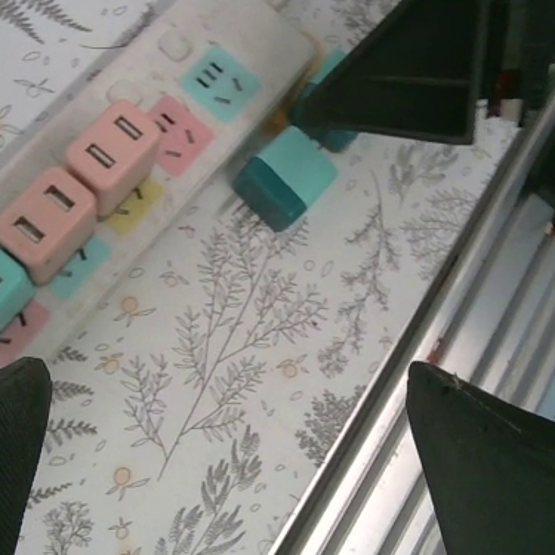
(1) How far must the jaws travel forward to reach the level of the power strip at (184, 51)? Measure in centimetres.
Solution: 21.9
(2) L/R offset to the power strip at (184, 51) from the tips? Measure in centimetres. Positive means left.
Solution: 2.4
